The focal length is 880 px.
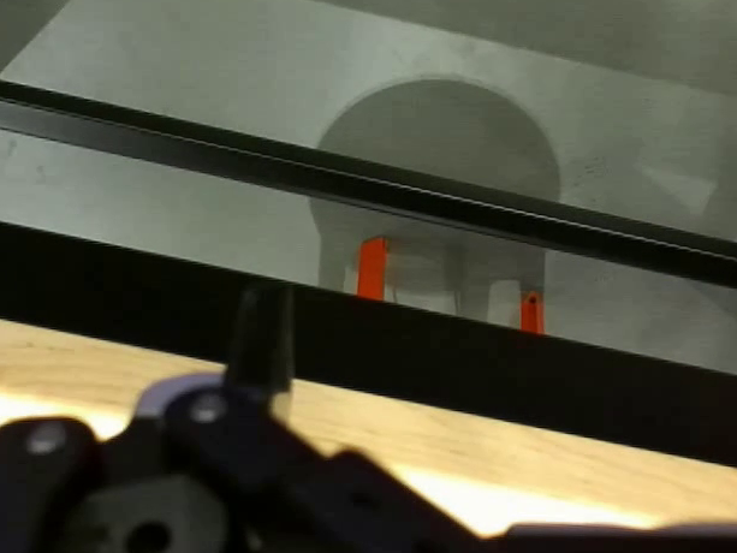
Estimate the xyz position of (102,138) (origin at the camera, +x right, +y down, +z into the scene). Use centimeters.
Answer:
(-30.5, -15.9, 100.6)

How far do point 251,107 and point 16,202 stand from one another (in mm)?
418

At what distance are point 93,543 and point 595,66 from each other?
1.223 m

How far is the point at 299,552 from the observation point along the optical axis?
91 millimetres

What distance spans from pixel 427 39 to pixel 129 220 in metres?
0.555

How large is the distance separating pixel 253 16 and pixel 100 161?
0.335 meters

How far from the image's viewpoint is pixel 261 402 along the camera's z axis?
0.405 ft

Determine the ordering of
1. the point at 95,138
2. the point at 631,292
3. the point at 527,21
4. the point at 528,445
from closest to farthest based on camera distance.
1. the point at 528,445
2. the point at 95,138
3. the point at 527,21
4. the point at 631,292

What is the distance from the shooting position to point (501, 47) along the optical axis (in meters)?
1.228

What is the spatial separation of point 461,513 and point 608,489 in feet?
0.171

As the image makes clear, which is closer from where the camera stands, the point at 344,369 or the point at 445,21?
the point at 344,369

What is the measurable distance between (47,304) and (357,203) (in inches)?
26.89

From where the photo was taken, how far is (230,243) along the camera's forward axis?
55.54 inches

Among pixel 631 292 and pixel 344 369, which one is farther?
pixel 631 292

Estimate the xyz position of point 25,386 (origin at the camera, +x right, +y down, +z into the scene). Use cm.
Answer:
(-11.5, 3.7, 29.8)

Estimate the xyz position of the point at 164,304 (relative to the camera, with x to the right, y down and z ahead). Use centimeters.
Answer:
(-8.6, 1.2, 37.3)

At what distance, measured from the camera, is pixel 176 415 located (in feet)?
0.374

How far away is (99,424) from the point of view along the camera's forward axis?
29.5 centimetres

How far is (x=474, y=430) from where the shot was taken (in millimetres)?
319

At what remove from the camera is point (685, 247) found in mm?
1055

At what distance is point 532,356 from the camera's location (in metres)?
0.391

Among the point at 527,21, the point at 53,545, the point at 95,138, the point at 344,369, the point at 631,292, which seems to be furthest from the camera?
the point at 631,292
